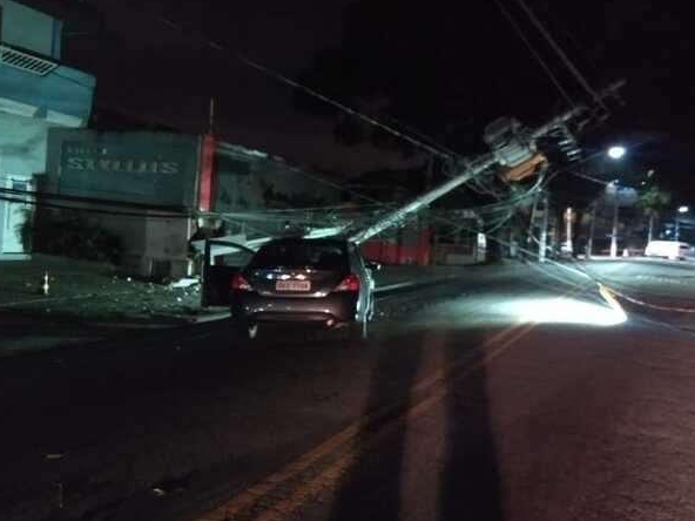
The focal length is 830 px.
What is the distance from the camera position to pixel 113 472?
5.74 meters

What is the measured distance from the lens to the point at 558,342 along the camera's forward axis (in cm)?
1313

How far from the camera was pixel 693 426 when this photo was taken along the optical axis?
7.70 metres

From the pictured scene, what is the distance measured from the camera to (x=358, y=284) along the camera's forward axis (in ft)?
39.5

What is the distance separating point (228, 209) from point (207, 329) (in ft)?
43.3

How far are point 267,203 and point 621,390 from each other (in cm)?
2139

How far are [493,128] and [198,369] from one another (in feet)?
57.1

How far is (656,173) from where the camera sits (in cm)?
3497

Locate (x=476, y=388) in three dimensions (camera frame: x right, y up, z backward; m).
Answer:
(1.39, -1.38, -9.00)

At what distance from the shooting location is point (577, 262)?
52.4 metres

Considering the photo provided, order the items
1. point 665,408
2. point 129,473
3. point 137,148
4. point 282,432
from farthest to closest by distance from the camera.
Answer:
point 137,148, point 665,408, point 282,432, point 129,473

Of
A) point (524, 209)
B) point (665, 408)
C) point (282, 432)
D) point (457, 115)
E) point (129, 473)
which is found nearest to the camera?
point (129, 473)

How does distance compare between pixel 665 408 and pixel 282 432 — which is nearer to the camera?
pixel 282 432

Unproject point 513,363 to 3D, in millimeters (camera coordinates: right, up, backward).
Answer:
(2163, -1336, -10858)

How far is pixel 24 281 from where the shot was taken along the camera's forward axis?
18.0 meters

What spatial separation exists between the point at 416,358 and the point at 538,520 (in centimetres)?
605

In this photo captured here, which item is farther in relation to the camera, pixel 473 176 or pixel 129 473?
pixel 473 176

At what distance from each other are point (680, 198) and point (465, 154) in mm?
11928

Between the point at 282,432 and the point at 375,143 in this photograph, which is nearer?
the point at 282,432

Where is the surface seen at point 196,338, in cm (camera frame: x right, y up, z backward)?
(-236, -122, -1305)

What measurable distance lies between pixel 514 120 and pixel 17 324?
1741cm

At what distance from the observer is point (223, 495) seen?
5.28m

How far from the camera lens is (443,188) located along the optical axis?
79.9 feet
